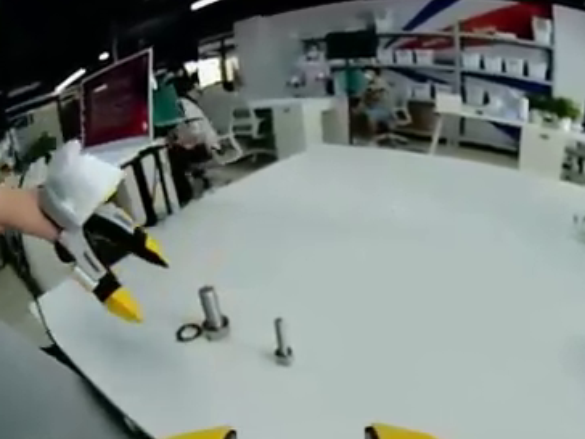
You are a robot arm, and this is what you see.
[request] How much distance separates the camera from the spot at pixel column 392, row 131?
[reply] 482 cm
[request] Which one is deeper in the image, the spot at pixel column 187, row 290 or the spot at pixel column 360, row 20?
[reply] the spot at pixel column 360, row 20
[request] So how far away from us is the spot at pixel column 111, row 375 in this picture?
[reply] 34 cm
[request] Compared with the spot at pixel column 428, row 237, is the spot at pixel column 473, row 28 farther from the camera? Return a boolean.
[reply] true
